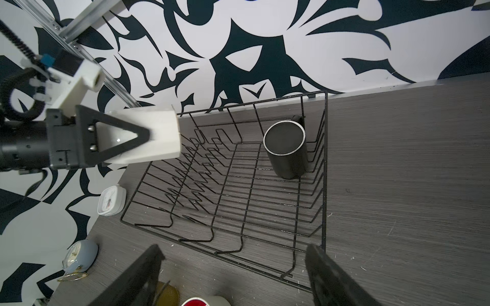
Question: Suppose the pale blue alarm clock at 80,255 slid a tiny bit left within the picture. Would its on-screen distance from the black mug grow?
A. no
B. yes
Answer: B

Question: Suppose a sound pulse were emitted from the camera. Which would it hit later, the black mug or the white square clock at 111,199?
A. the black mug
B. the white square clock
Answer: B

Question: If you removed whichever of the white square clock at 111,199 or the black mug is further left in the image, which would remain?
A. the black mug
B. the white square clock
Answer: A

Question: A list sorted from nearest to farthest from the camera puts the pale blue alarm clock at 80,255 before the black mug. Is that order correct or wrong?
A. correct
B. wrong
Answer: B

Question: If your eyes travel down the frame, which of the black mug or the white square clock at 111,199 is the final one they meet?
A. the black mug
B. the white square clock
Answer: B

